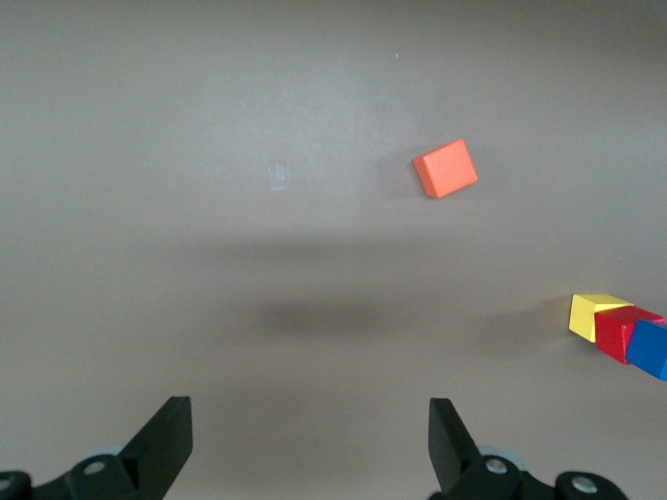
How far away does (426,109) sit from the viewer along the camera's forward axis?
47.9 cm

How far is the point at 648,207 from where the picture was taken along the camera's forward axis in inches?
20.29

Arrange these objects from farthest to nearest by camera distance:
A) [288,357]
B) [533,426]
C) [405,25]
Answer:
[533,426] → [288,357] → [405,25]

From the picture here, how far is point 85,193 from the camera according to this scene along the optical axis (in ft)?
1.556

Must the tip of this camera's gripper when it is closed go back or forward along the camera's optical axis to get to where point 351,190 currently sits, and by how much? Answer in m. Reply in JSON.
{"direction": "forward", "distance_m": 0.327}

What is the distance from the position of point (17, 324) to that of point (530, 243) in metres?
0.656

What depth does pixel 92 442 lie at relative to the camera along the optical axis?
534 mm

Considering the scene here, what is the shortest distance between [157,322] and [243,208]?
18.2 centimetres

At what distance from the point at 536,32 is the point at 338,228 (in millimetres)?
327

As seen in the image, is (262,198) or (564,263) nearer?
(262,198)

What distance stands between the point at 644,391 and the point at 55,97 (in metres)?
0.847

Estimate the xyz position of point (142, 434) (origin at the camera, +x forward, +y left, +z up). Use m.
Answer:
(0.121, 0.059, -0.054)

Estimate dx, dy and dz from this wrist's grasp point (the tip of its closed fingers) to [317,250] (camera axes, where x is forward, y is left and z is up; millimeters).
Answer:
(338, 14, 67)

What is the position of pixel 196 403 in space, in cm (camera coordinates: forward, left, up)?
(53.1, 18.5, -19.7)

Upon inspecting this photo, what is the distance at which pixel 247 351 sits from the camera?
52.2 cm

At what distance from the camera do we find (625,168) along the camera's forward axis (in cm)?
50.4

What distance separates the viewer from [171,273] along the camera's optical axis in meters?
0.498

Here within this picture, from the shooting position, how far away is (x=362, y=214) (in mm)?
497

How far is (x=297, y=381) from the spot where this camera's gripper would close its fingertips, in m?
0.386

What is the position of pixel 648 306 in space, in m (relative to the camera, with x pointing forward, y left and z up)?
(0.541, -0.422, -0.071)

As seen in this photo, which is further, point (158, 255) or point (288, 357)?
point (288, 357)

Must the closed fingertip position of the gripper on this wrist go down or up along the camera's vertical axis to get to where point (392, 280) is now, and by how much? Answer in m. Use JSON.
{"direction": "up", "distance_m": 0.029}

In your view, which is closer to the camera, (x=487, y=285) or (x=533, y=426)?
(x=487, y=285)

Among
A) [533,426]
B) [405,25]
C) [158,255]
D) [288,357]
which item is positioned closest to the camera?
[405,25]

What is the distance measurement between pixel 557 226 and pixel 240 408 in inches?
18.76

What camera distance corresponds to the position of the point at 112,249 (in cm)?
48.8

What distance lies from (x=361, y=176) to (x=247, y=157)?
137 millimetres
